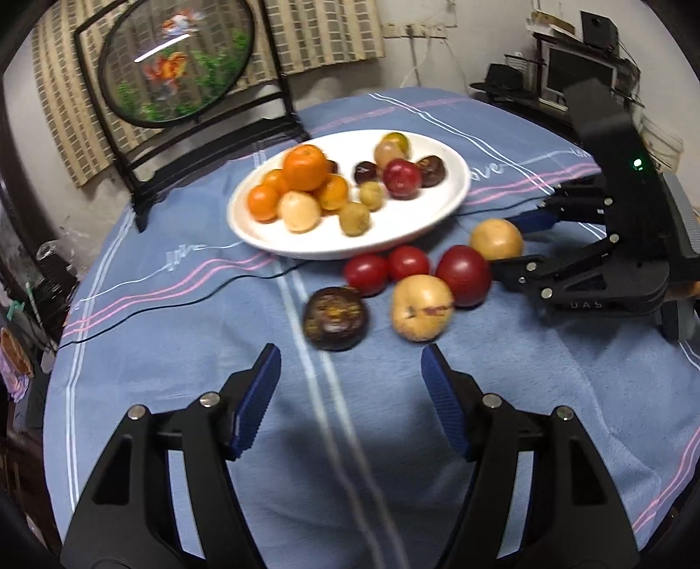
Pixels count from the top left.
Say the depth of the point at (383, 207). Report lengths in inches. 10
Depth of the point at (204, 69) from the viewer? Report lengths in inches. 12
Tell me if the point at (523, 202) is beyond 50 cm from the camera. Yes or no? no
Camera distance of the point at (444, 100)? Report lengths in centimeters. 47
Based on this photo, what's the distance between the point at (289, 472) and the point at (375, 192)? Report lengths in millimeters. 232
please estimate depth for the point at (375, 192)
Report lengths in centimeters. 24
